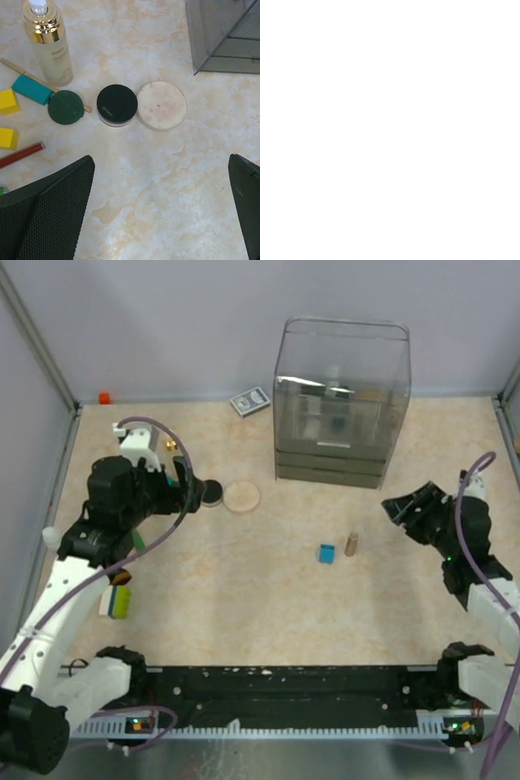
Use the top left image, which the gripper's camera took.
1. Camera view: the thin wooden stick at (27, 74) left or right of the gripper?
Left
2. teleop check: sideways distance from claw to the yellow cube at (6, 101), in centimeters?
Left: 21.2 cm
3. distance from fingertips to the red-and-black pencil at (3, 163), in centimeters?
Approx. 26.5 cm
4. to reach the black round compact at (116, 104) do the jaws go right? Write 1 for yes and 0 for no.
0
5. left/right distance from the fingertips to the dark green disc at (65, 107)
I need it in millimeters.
Left: 143 mm
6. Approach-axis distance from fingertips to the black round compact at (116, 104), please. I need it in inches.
Approx. 6.9 in
